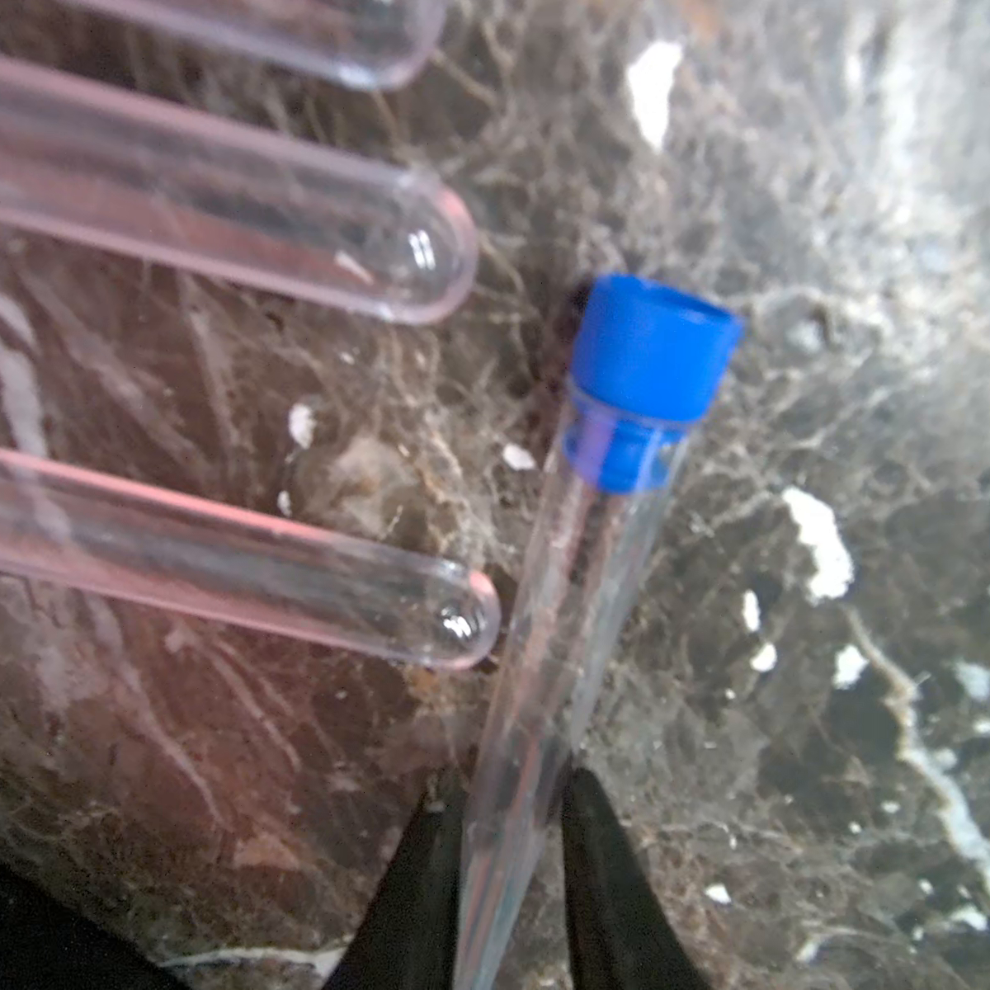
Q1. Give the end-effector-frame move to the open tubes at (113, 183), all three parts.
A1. 4.4 centimetres left / 8.8 centimetres up / 0.8 centimetres forward.

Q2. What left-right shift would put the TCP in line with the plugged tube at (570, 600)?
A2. 0.9 centimetres right.

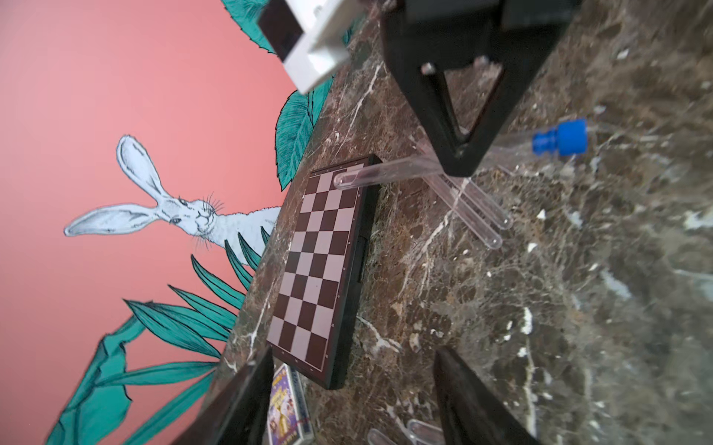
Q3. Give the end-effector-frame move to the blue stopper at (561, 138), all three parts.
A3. 10.2 centimetres right / 6.5 centimetres up / 6.1 centimetres forward.

